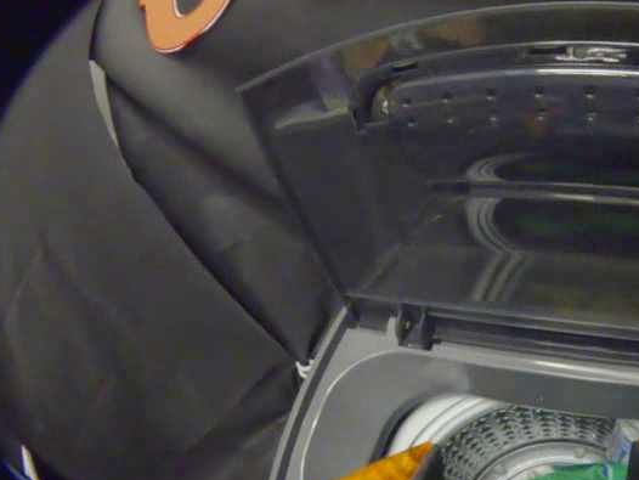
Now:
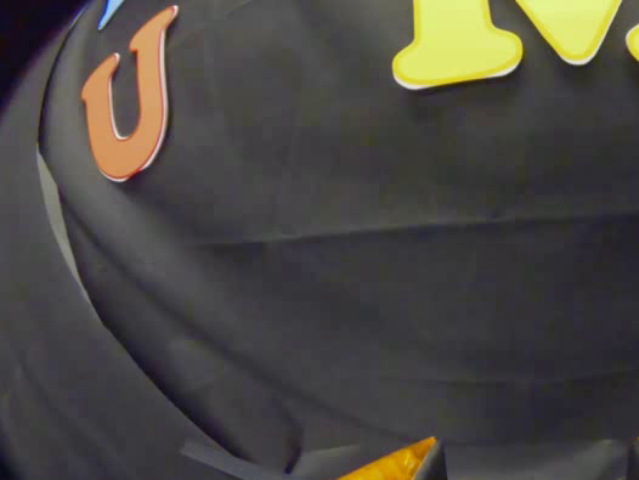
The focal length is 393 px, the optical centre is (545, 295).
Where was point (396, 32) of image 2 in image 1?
out of view
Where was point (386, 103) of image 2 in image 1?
out of view
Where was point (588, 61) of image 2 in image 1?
out of view
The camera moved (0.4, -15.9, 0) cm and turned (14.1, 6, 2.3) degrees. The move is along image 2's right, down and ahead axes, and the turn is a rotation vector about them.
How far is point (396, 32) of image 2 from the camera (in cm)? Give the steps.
Same point in image 1: out of view, so can't triangulate
Depth by eye ≈ 25.1 cm
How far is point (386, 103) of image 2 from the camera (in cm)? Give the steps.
Same point in image 1: out of view, so can't triangulate
Depth by eye ≈ 30.0 cm
